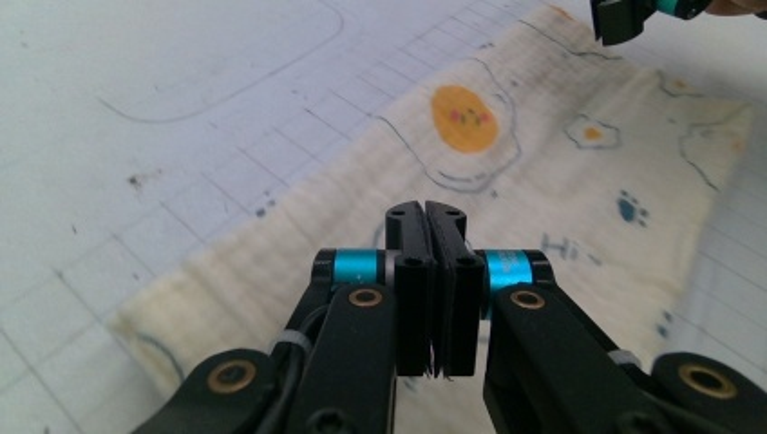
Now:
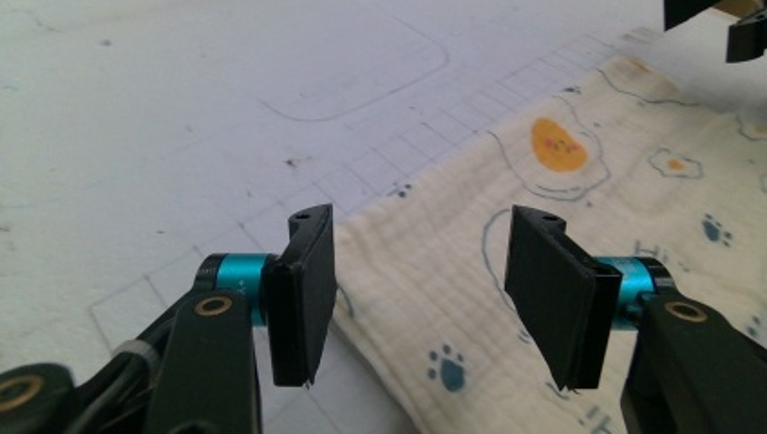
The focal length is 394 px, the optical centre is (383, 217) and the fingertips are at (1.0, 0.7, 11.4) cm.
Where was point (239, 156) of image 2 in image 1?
[65, 179]
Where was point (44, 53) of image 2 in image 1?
out of view
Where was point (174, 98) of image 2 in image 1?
out of view
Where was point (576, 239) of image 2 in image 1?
[475, 239]
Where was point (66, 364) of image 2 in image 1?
out of view
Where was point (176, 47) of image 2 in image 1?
out of view
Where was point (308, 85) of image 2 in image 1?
[165, 75]
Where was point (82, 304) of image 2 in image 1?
out of view
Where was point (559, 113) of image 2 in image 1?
[471, 73]
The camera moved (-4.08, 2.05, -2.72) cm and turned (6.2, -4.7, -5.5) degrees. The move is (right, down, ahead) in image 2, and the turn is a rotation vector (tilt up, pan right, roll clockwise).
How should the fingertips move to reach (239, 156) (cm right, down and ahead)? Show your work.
Match in image 1: (65, 179)
Lens distortion: small
Corrected for the turn = (65, 179) rotated by (-6.2, 4.7, 5.5) degrees = (120, 196)
Parallax in x = 120 − 239 = -119 px
Pixels from centre = 120 − 383 = -263 px
Depth = (focal length × move right − pixels from centre × move ahead) ÷ parallax = (394 × (-4.08) − (-263) × (-2.72)) ÷ (-119) = (-1607.52 − 715.36) ÷ (-119) = -2322.88 ÷ (-119) = 19.5 cm
Right of the camera = (x − centre x) × depth ÷ focal length = (239 − 383) × 19.5 ÷ 394 = -7.1 cm
Down from the camera = (y − centre y) × depth ÷ focal length = (156 − 217) × 19.5 ÷ 394 = -3.0 cm
From the fingertips = (right, down, depth) − fingertips = (-7.1, -3.0, 19.5) − (1.0, 0.7, 11.4) = (-8.1, -3.7, 8.1) cm
Between the fingers? no
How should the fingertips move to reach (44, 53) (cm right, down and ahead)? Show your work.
Match in image 1: out of view, so can't triangulate
Depth ≈ 22.4 cm
Right of the camera ≈ -19.5 cm
Down from the camera ≈ -9.4 cm
From the fingertips = (right, down, depth) − fingertips = (-19.5, -9.4, 22.4) − (1.0, 0.7, 11.4) = (-20.5, -10.1, 11.0) cm
Between the fingers? no
